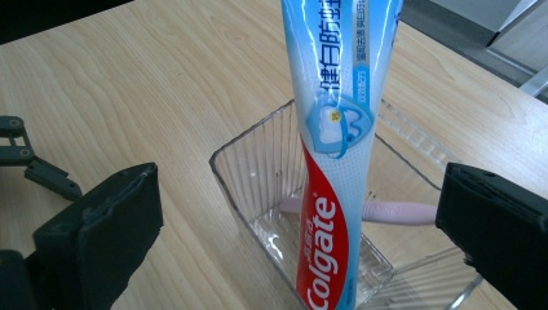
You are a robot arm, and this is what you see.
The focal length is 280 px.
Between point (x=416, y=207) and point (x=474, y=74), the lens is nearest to point (x=416, y=207).
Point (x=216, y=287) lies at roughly 7.9 inches from the camera.
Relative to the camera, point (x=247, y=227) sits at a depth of 5.5 inches.
